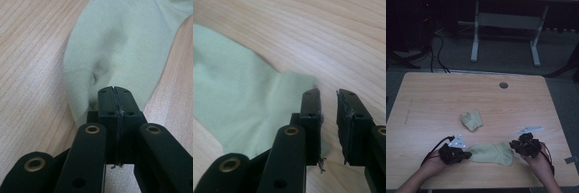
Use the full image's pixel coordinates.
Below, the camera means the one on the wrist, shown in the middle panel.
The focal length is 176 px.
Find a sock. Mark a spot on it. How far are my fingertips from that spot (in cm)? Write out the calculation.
Where the fingertips would meet: pixel (324, 106), depth ≈ 11.2 cm
Sock: pixel (228, 100), depth ≈ 15.3 cm
Forward = object depth - fingertip depth = 15.3 - 11.2 = 4.1 cm
Right of the fingertips ≈ -8.1 cm
Down from the fingertips ≈ -0.3 cm
Distance = √(forward² + right² + down²) = √(4.1² + (-8.1)² + (-0.3)²) = 9.1 cm
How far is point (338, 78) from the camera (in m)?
0.150
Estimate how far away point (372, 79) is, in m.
0.146
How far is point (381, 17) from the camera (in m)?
0.166
